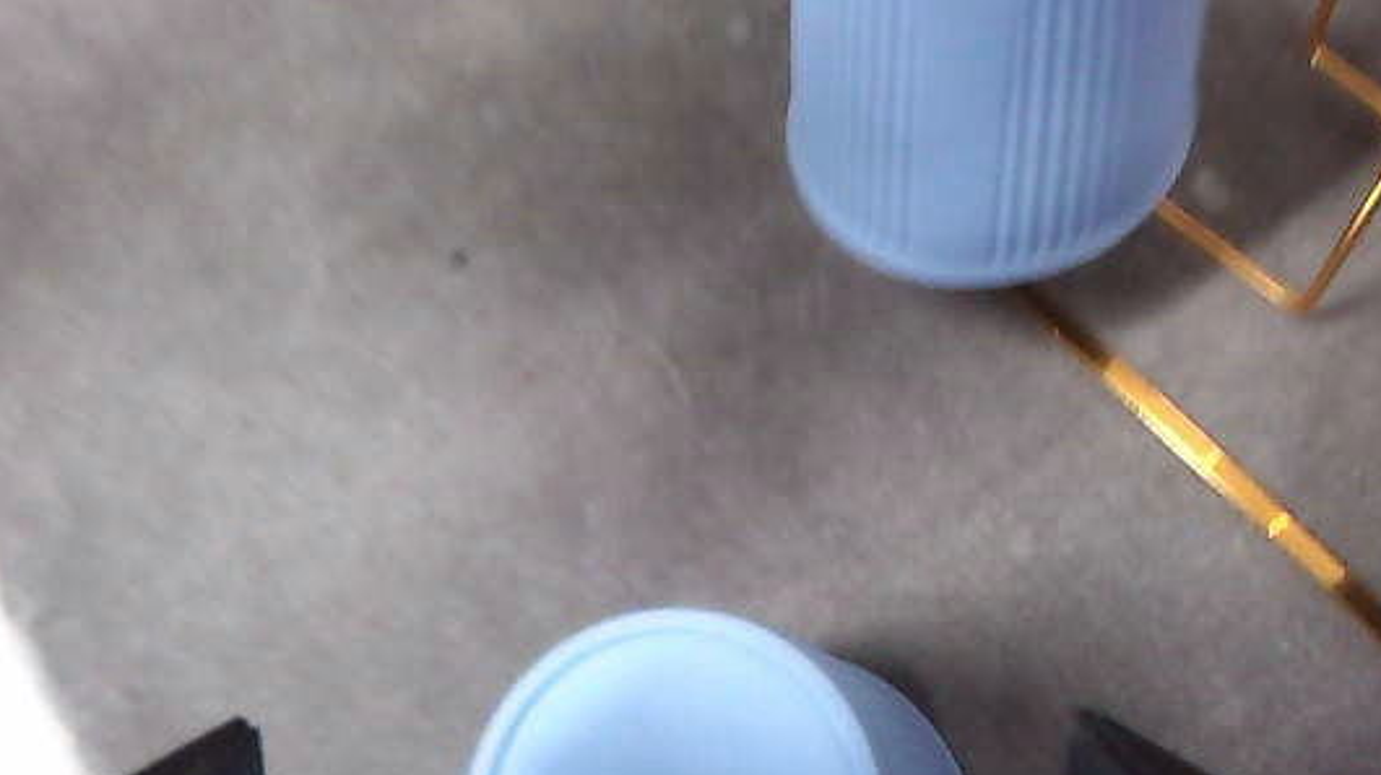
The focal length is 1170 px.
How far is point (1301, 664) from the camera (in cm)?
23.7
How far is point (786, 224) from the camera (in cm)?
29.6
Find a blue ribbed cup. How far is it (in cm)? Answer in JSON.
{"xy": [997, 9], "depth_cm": 17.0}
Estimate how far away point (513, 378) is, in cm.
29.9
